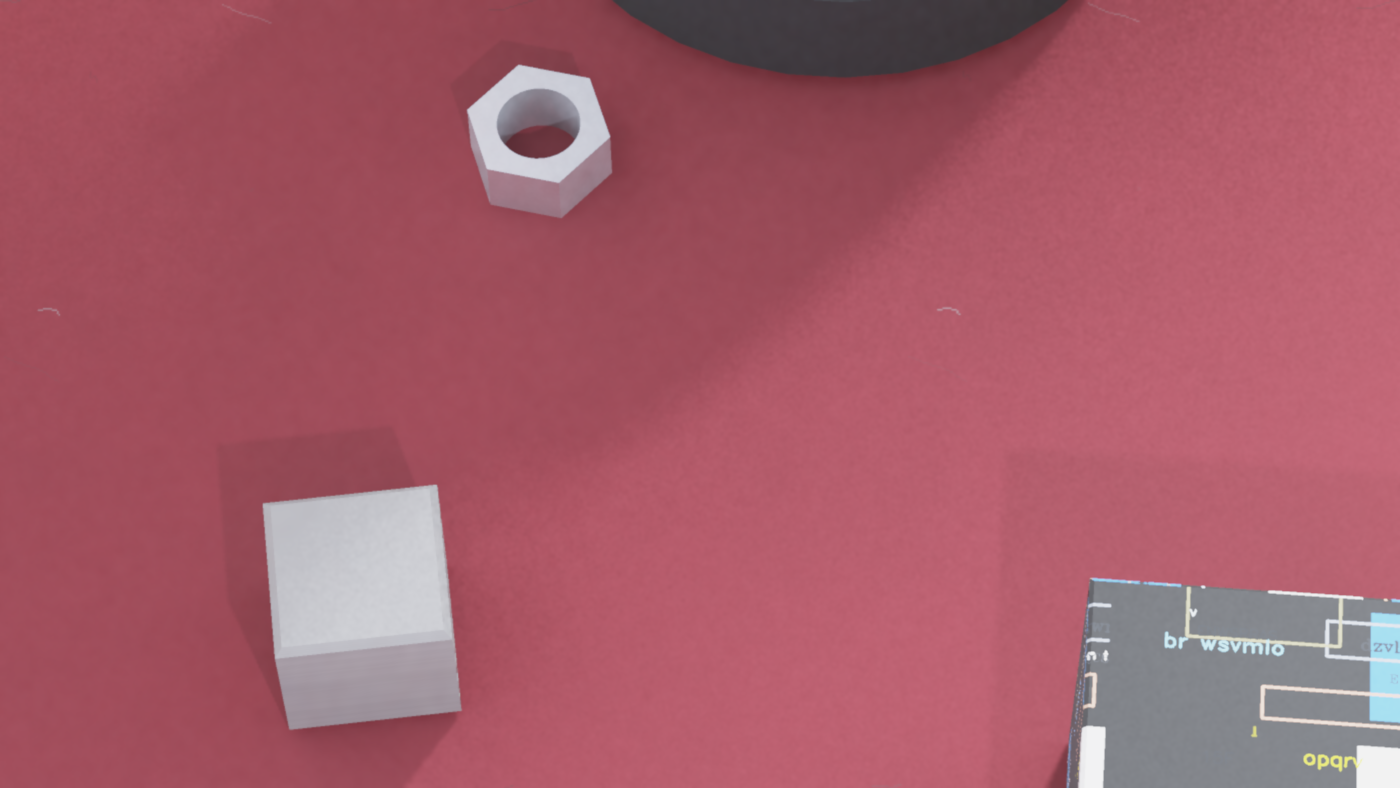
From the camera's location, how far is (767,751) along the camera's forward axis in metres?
0.876

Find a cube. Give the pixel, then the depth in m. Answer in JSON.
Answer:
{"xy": [361, 607], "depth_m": 0.855}

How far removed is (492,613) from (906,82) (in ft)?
0.483

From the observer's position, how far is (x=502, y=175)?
3.039ft

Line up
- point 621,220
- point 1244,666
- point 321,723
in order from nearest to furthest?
point 1244,666 → point 321,723 → point 621,220

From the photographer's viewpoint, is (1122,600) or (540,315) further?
(540,315)

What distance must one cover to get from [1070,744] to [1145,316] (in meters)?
0.103

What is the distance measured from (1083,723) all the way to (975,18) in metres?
0.189

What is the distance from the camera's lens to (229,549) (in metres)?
0.899

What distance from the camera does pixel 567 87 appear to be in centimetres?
93.5

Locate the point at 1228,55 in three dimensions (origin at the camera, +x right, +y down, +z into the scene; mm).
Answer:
(109, -70, 954)

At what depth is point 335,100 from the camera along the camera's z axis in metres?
0.951

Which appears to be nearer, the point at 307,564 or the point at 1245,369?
the point at 307,564

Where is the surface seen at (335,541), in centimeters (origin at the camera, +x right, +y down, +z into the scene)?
(-6.8, 2.7, 86.2)

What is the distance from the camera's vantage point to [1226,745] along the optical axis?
0.801m

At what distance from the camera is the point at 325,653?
85.2 cm

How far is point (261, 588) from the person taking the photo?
894 millimetres

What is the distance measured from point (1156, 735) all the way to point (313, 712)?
167 mm
